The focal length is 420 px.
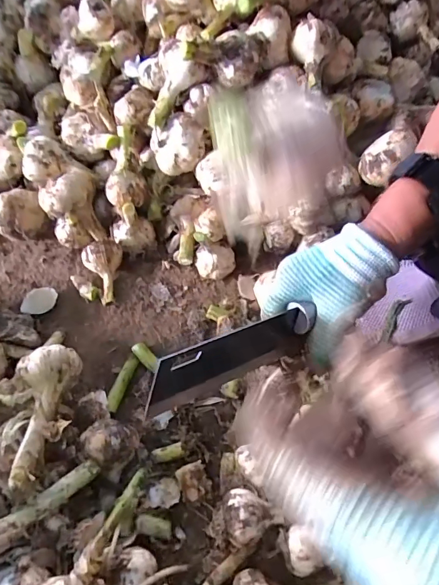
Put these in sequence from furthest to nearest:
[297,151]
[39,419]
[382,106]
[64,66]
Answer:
[64,66] → [382,106] → [39,419] → [297,151]

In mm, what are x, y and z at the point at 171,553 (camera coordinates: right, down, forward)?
(-43, 234, 376)

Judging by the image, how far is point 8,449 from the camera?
1.163 ft

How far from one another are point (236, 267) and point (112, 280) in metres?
0.148

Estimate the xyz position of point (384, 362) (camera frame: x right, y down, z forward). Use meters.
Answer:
(0.056, 0.023, 0.142)

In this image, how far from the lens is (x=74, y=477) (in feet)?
1.168

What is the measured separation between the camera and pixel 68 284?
51.6cm

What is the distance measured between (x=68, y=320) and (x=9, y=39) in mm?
428

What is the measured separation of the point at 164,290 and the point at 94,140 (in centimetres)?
19.9

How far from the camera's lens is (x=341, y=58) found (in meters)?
0.462

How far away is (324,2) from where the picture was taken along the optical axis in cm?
49.1

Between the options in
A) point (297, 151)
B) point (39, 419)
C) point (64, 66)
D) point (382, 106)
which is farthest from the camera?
point (64, 66)

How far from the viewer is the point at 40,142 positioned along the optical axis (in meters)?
0.498

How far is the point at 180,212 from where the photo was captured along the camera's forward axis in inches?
20.41

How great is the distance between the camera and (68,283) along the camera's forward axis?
517 millimetres

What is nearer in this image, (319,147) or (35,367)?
(319,147)

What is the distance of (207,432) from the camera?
1.390 ft

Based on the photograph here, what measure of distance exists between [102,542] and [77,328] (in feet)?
0.783

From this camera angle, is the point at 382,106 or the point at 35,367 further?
the point at 382,106

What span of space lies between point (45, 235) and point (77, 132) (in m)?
0.140

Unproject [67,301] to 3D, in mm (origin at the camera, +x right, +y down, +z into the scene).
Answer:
(-183, 11, 505)

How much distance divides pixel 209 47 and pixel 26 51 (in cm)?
33.2
